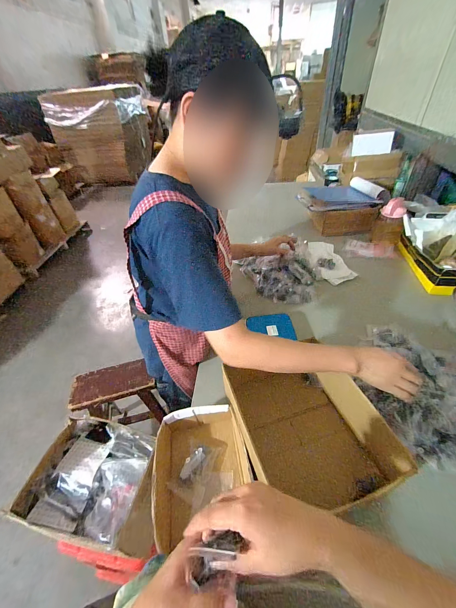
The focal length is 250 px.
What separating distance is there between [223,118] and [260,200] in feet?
3.930

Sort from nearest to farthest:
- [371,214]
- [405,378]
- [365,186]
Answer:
[405,378], [371,214], [365,186]

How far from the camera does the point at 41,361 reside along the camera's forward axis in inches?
68.28

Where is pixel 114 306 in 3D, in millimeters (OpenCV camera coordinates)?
(-1094, 20, 2449)

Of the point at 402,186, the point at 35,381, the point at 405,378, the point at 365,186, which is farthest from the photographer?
the point at 35,381

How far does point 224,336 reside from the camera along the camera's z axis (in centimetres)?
50.2

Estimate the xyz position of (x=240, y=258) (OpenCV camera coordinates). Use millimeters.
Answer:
(53, -200, 1126)

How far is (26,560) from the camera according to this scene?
1101 millimetres

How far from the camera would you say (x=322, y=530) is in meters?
0.260

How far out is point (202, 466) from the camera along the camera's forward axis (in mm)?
534

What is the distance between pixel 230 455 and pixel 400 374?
38.7 cm

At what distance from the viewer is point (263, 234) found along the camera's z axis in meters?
1.742

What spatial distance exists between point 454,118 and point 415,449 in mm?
1331

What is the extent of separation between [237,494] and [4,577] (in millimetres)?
1565

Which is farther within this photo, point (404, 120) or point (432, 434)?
point (404, 120)

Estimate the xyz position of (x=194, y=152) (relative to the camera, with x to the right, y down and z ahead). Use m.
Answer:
(-0.067, -0.303, 0.506)

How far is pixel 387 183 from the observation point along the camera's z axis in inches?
60.10

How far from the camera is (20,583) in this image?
105.7cm

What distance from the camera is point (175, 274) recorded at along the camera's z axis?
62.3cm

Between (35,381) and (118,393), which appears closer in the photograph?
(118,393)

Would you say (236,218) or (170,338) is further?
(236,218)

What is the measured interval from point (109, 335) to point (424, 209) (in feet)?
6.968

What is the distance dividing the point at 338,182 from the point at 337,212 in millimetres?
725
